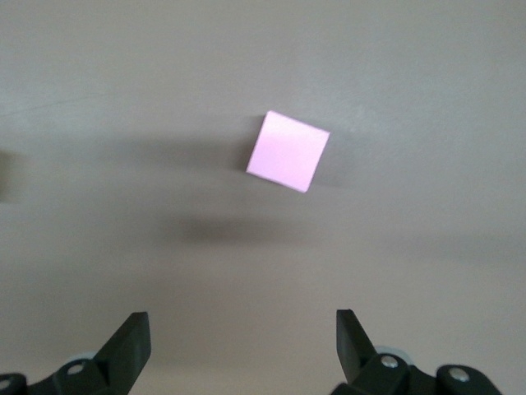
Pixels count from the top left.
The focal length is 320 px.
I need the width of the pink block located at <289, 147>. approximately 6.1 centimetres
